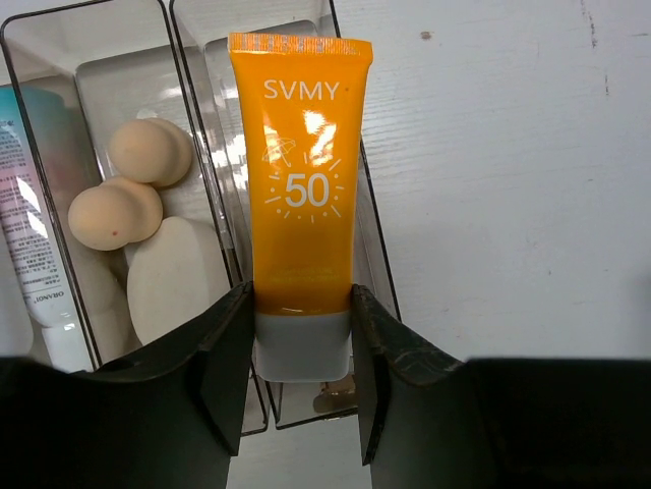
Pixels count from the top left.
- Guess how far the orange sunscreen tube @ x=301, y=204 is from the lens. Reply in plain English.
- About 12.5 cm.
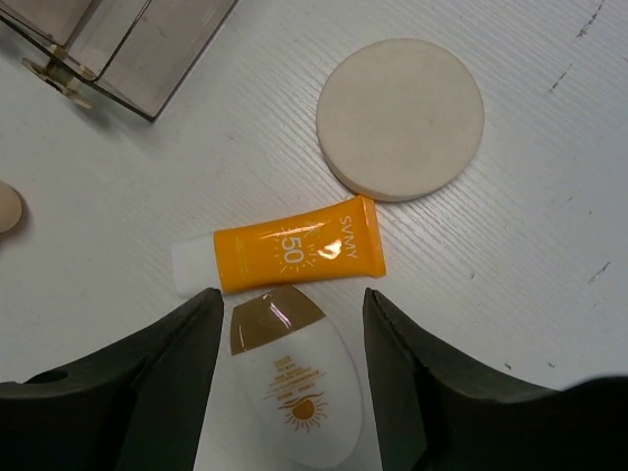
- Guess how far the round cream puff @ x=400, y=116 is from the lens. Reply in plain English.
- About 23.4 cm.
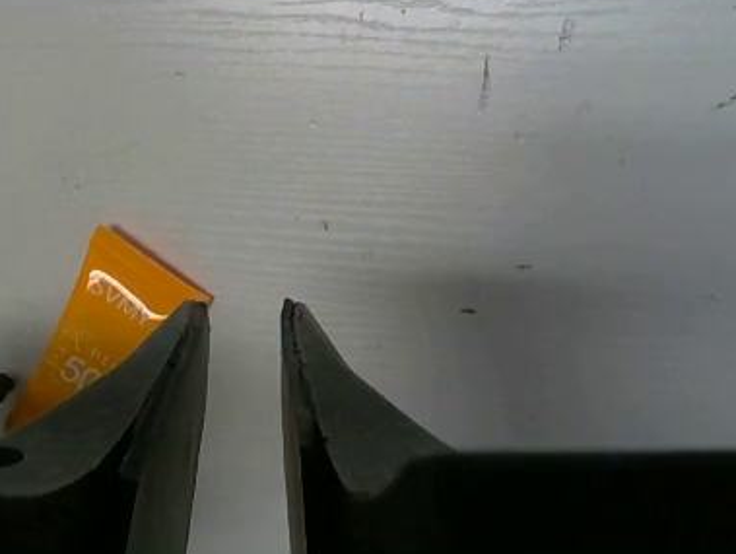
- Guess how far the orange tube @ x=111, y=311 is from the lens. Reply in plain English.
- About 25.3 cm.
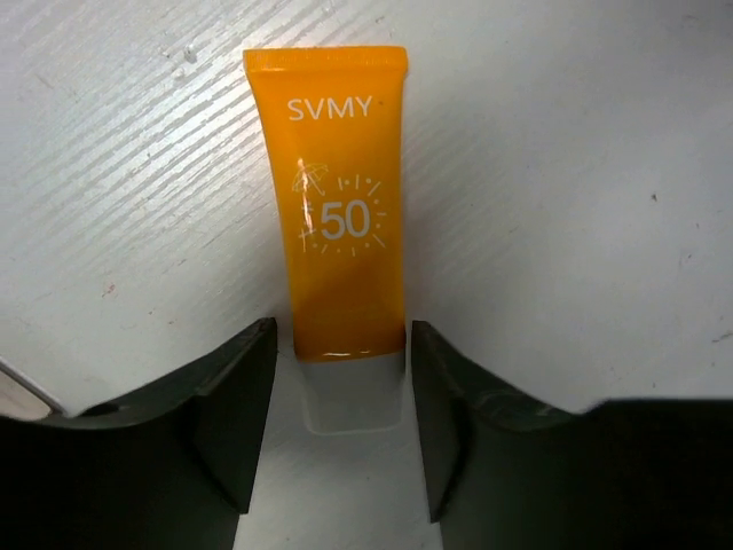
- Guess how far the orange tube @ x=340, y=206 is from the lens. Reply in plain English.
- About 12.6 cm.
